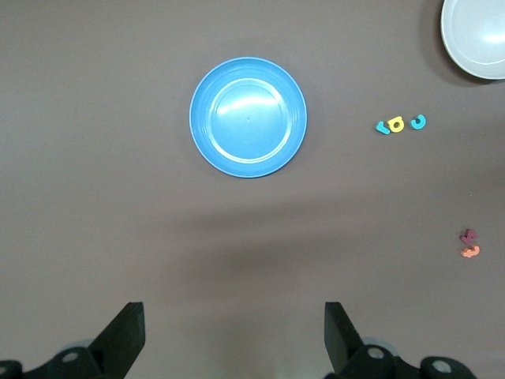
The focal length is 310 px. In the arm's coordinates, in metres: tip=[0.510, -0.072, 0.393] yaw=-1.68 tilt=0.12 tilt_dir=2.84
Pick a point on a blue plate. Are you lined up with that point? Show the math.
Blue plate: pixel (248, 110)
Where the gripper would land: (254, 181)
Offset right in the image: about -0.009 m
Offset up in the image: about 0.127 m
Image right, in the arm's axes = (cos(yaw), sin(yaw)) = (cos(-1.68), sin(-1.68)) = (-0.109, -0.994)
Image up, in the arm's axes = (-sin(yaw), cos(yaw)) = (0.994, -0.109)
Move = offset right * image right + offset up * image up = -0.009 * (-0.109, -0.994) + 0.127 * (0.994, -0.109) = (0.127, -0.005) m
Target = tip + move = (0.510, -0.072) + (0.127, -0.005) = (0.637, -0.077) m
Length of the move = sqrt(0.127^2 + (-0.005)^2) = 0.127 m
Lined up (within 0.02 m)? 0.127 >= 0.02, so no
